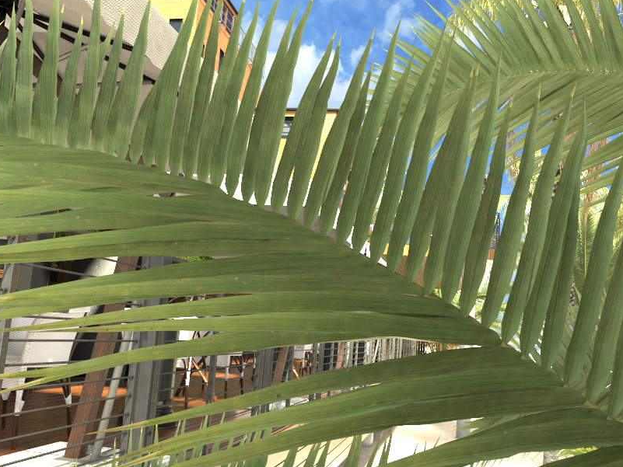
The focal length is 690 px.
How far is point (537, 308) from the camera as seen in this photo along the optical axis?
0.53 meters

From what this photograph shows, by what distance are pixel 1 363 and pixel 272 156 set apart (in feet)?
5.18

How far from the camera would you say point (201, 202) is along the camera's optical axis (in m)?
0.54

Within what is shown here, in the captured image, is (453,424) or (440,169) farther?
(453,424)

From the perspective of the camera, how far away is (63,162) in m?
0.62

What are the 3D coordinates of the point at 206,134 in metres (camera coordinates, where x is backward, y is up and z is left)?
(-0.69, 0.10, 0.11)

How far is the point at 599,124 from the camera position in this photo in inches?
50.6

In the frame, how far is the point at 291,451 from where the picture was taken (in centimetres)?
132

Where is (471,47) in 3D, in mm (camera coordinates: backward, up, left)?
(-1693, 463, -398)

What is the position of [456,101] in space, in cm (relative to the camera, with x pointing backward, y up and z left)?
(-174, 34, -37)

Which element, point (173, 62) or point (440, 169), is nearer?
point (440, 169)

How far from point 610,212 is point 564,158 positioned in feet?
2.34

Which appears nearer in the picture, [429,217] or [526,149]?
[429,217]

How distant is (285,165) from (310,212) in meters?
0.07

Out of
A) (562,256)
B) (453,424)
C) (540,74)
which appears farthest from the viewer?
(453,424)

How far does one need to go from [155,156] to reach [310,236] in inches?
8.3

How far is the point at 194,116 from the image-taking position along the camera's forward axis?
0.72 m

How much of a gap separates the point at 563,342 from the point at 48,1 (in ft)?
8.58

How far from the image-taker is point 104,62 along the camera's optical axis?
153 inches

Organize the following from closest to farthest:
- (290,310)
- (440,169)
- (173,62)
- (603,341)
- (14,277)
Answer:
1. (290,310)
2. (603,341)
3. (440,169)
4. (173,62)
5. (14,277)

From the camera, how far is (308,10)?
792 millimetres

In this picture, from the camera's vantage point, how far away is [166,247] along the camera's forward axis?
19.0 inches

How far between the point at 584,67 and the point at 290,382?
4.09ft
